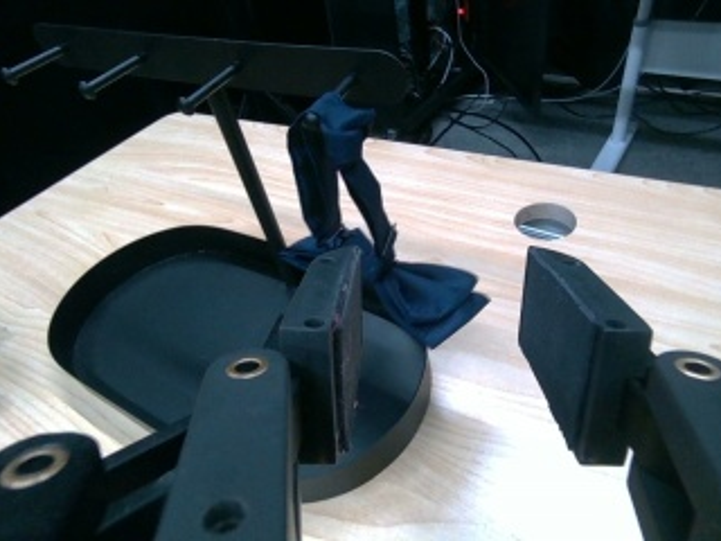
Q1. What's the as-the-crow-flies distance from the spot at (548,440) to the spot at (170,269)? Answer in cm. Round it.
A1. 33 cm

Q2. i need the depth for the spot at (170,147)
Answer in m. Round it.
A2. 0.63 m

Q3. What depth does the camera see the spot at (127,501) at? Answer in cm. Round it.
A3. 6 cm

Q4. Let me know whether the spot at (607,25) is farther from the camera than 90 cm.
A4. yep

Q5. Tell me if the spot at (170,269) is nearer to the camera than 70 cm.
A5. yep

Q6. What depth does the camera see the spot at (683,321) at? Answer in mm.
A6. 298 mm

